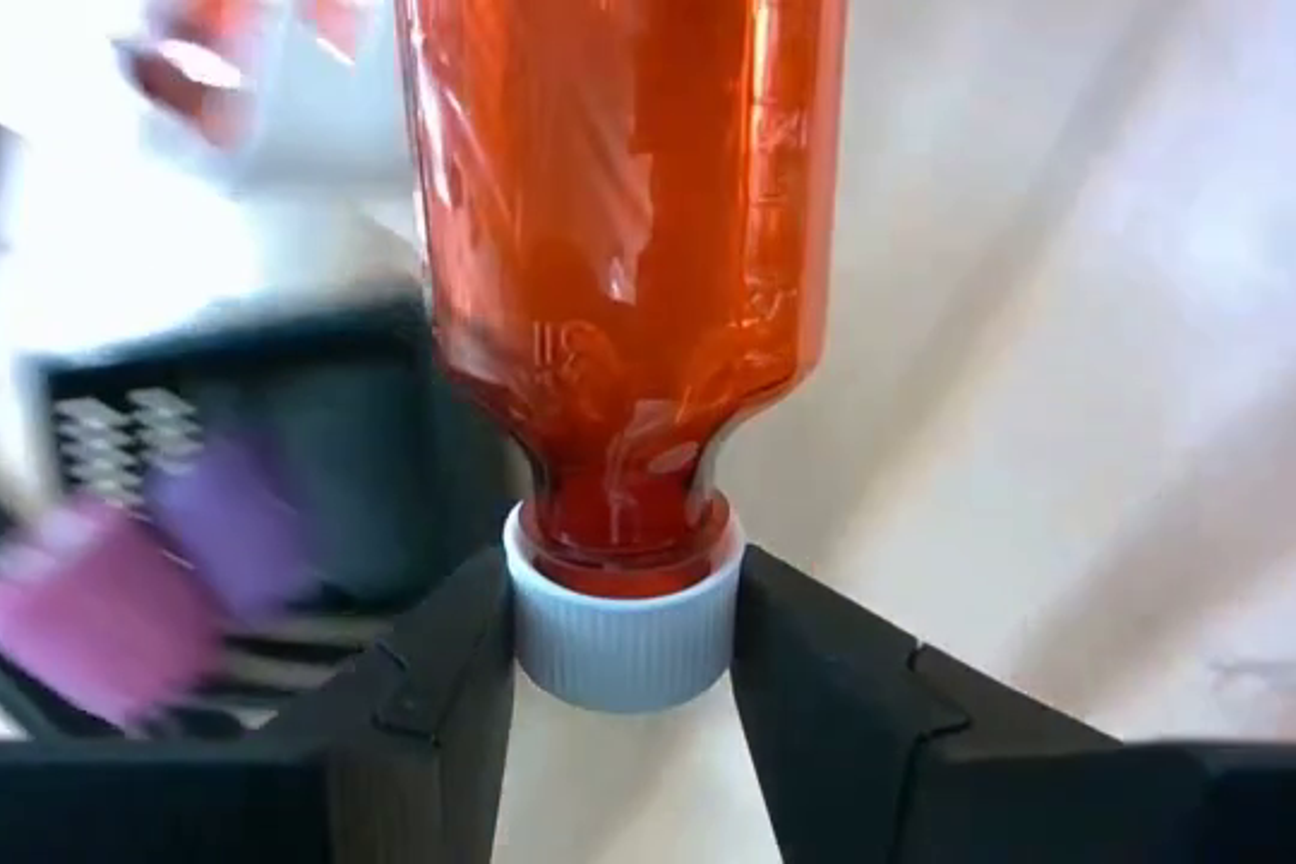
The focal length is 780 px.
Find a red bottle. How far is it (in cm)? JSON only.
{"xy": [620, 219], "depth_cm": 7.3}
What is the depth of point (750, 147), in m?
0.07
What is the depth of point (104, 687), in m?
0.22
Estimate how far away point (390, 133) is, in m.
0.23
